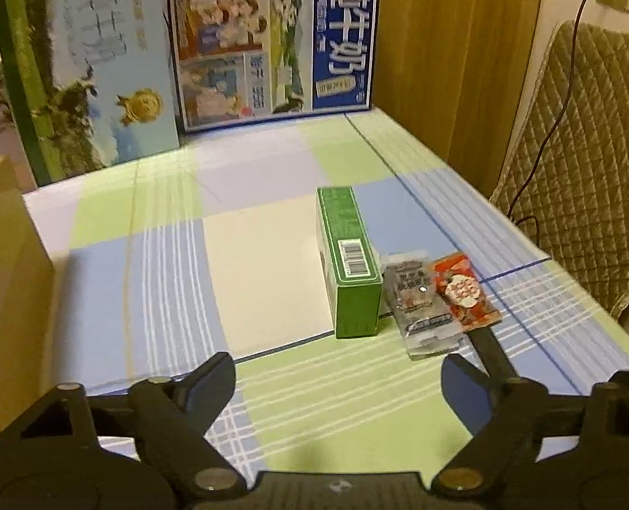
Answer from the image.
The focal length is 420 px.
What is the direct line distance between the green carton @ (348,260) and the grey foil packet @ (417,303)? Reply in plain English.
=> It's about 0.064 m.
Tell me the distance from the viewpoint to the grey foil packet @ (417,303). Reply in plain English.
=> Somewhere near 0.299 m.
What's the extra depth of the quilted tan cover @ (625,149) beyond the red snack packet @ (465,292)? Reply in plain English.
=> Around 0.264 m deeper.
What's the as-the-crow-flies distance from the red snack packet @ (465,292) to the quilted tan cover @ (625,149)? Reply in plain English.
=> It comes to 0.554 m.
